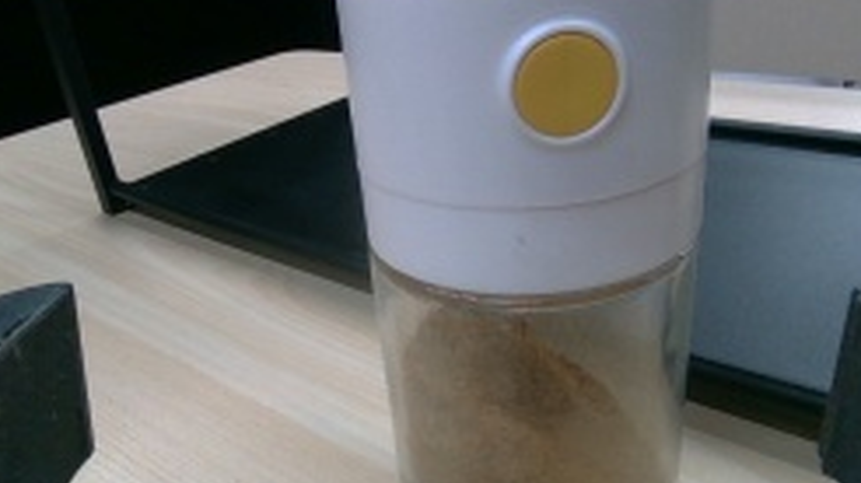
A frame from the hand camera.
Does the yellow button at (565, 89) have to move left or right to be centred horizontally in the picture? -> Left.
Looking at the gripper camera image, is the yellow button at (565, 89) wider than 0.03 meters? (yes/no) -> No.
